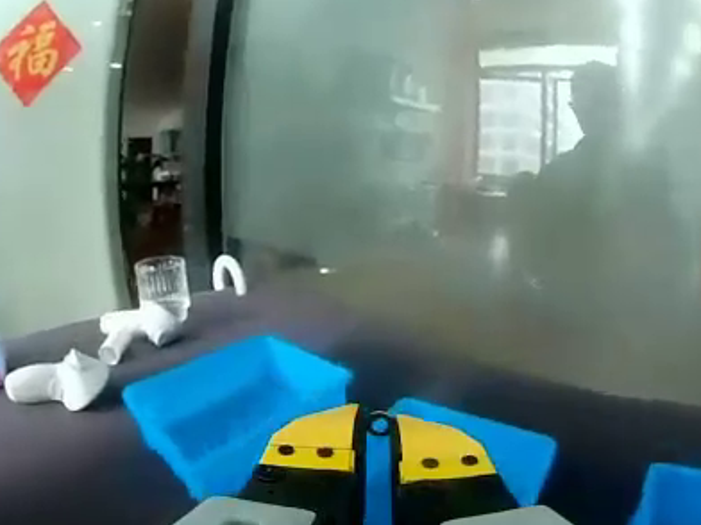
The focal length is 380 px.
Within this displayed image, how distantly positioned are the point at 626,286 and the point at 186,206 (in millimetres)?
756

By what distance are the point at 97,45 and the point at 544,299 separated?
1.703 meters

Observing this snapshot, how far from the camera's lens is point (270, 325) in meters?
0.519

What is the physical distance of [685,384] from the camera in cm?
26.9

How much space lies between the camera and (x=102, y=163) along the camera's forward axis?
1.262 metres

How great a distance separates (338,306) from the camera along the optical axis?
0.574m

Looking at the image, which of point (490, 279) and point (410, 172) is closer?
point (490, 279)

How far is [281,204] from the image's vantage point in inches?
24.13

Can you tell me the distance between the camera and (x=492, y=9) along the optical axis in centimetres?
32.5

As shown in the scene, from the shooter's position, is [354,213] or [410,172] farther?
[354,213]

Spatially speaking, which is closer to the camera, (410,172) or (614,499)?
(614,499)

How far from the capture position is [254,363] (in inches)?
13.97

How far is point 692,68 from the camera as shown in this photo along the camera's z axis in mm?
207

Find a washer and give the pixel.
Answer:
(378, 420)

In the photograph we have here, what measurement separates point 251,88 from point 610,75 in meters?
0.570

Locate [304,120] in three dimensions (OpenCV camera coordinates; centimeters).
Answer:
(-7.2, -21.2, 54.1)

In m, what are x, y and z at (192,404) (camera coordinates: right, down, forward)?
(-0.142, 0.127, 0.299)

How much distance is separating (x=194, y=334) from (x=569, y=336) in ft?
1.520
